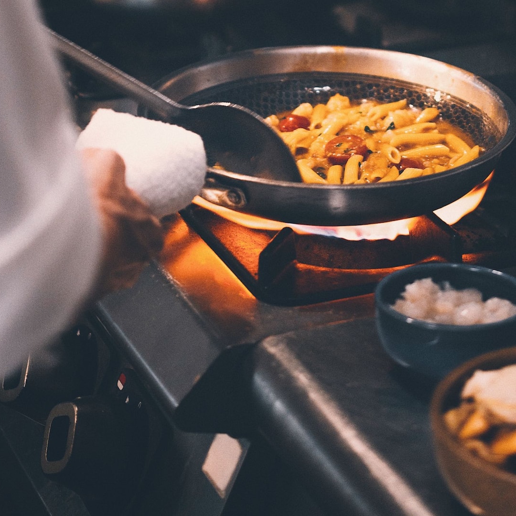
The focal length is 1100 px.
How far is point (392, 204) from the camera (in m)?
0.76
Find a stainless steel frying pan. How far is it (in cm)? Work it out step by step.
Position in the image: (356, 82)
Opposite edges: (144, 112), (514, 134)
Apparent size = √((514 − 144)² + (134 − 112)²) = 371 px
True size ≈ 31.8 cm
Depth = focal length × true size ÷ apparent size = 1100 × 31.8 ÷ 371 = 94.3 cm
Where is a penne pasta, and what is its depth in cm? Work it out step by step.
Position in the image: (370, 141)
Opposite edges: (265, 119), (478, 147)
Apparent size = √((478 − 265)² + (147 − 119)²) = 215 px
True size ≈ 18.0 cm
Depth = focal length × true size ÷ apparent size = 1100 × 18.0 ÷ 215 = 92.1 cm
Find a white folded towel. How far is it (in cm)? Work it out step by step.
Position in the image: (151, 157)
Opposite edges: (91, 117), (198, 190)
Apparent size = √((198 − 91)² + (190 − 117)²) = 130 px
True size ≈ 7.8 cm
Depth = focal length × true size ÷ apparent size = 1100 × 7.8 ÷ 130 = 66.0 cm
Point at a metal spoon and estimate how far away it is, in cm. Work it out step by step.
Position in the image: (206, 120)
Opposite edges: (48, 30), (299, 174)
Apparent size = √((299 − 48)² + (174 − 30)²) = 289 px
True size ≈ 21.7 cm
Depth = focal length × true size ÷ apparent size = 1100 × 21.7 ÷ 289 = 82.6 cm
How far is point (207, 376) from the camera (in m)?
0.71
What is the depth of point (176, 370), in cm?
71.9
